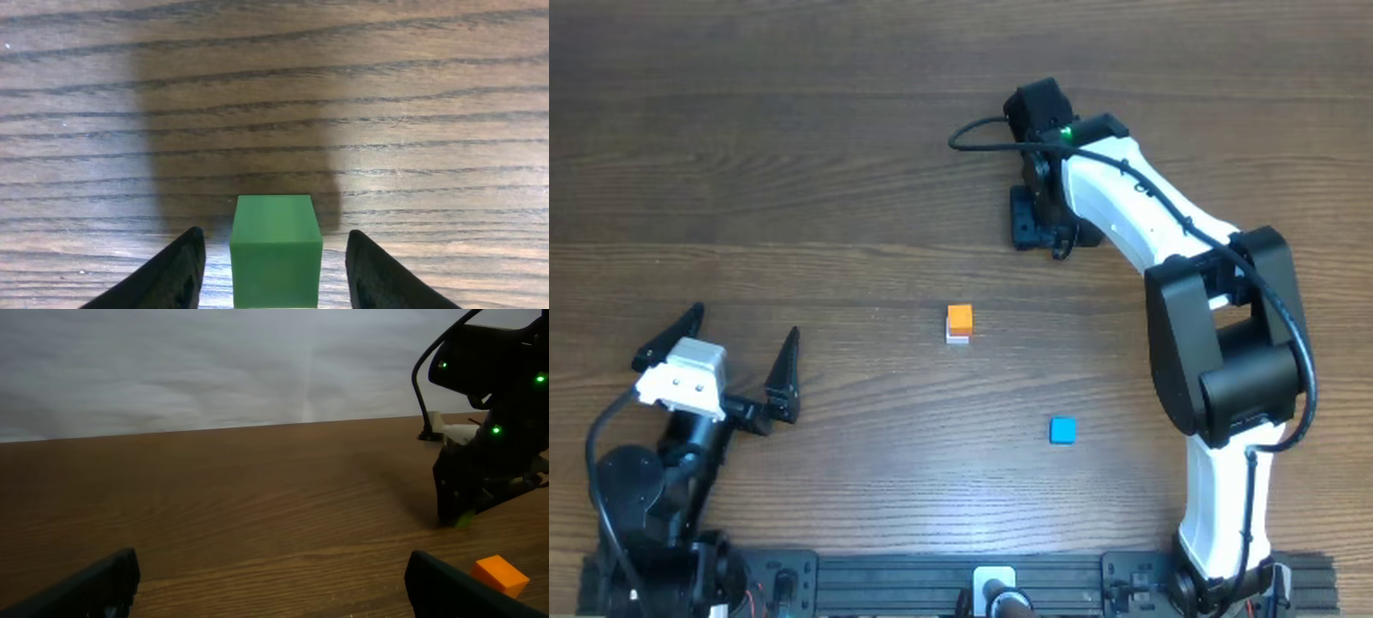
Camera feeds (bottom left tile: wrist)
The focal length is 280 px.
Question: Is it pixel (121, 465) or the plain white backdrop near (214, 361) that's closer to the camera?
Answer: Pixel (121, 465).

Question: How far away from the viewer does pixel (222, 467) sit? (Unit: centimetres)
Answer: Around 49.2 centimetres.

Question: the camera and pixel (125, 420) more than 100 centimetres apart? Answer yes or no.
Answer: No.

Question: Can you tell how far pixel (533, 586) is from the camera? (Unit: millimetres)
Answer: Around 296 millimetres.

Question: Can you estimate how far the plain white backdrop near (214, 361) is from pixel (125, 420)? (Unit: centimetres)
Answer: Around 22.5 centimetres.

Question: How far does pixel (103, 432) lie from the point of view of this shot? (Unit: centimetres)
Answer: Around 57.9 centimetres.

